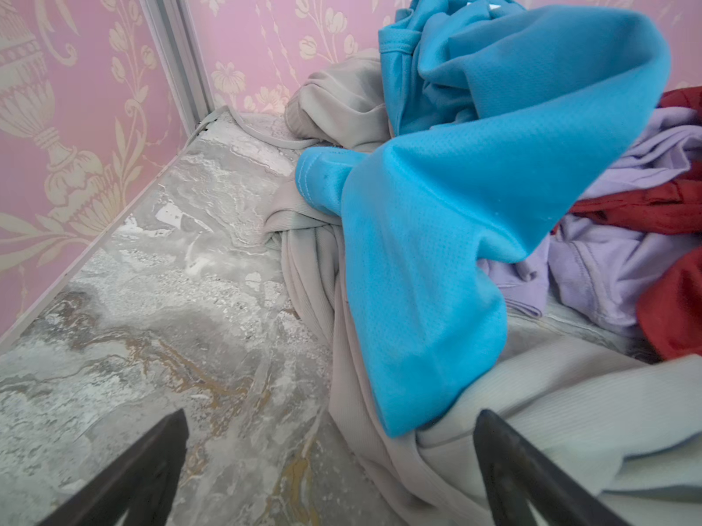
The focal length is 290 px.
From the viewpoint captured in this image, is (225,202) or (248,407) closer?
(248,407)

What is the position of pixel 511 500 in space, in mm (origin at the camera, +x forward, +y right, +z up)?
(85, 43, -61)

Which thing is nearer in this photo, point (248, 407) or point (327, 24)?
point (248, 407)

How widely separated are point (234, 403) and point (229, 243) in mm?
119

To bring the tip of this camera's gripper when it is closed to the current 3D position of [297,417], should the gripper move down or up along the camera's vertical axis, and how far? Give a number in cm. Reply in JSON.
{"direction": "down", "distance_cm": 2.5}

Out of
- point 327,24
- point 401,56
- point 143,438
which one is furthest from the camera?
point 327,24

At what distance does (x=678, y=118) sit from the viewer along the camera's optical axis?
254mm

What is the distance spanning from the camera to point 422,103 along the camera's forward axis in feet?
0.749

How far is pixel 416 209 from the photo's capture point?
4.34 inches

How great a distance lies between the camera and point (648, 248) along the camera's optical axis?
8.05 inches

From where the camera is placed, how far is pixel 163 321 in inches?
7.18

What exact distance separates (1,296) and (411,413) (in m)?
0.323

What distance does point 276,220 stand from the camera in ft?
0.681

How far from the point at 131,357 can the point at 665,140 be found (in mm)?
397

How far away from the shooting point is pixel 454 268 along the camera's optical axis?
0.337 ft

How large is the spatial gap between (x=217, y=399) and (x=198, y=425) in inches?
0.55

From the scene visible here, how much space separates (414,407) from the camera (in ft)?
0.354

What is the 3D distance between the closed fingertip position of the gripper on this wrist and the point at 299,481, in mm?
61

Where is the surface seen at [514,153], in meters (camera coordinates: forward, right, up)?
(0.104, 0.055, 0.035)

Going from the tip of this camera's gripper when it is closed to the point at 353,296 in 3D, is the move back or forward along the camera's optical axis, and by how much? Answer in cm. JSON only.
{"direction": "forward", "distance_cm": 2.4}

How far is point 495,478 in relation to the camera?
0.291ft

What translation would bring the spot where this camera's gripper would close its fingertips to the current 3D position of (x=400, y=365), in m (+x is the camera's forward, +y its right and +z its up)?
(0.010, 0.024, 0.016)

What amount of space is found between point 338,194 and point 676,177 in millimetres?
240

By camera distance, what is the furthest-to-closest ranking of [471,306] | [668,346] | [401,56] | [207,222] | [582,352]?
[207,222]
[401,56]
[668,346]
[582,352]
[471,306]

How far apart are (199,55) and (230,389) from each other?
417 millimetres

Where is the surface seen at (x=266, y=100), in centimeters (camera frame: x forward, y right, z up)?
(41.6, -12.3, 22.0)

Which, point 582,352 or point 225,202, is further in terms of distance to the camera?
point 225,202
